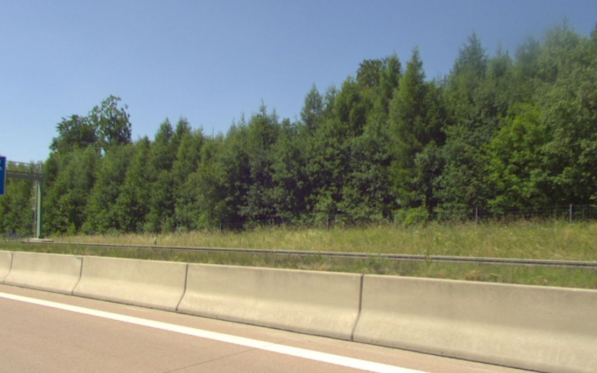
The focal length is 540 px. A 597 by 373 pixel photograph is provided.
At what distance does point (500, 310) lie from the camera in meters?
5.72

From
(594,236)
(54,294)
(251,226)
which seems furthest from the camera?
(251,226)

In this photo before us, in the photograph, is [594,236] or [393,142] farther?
[393,142]

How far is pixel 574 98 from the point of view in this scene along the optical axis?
105ft

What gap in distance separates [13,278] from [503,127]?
100 ft

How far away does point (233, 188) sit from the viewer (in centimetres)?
4892

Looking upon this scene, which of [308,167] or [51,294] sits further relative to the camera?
[308,167]

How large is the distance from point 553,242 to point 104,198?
2019 inches

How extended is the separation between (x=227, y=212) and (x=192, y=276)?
40.1 meters

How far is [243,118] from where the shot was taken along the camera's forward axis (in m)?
60.9

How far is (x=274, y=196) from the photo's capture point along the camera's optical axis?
44.2 metres

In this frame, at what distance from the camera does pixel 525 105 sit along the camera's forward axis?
121 ft

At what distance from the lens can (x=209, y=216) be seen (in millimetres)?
54392

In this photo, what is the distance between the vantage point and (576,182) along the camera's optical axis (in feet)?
100

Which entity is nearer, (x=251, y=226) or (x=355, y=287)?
(x=355, y=287)

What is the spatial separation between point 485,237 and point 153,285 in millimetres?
24102

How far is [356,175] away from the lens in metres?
41.2

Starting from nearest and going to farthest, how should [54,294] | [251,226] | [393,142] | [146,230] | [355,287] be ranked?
[355,287], [54,294], [393,142], [251,226], [146,230]

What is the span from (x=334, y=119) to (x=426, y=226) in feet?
48.3

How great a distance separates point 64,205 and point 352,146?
47274 millimetres

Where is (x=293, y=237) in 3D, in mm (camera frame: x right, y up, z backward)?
(-370, -3468, -37649)

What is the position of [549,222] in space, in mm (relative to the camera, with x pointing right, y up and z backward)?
(14738, -2114, -32498)

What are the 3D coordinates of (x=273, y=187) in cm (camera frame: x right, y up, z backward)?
(-222, -5, -4663)
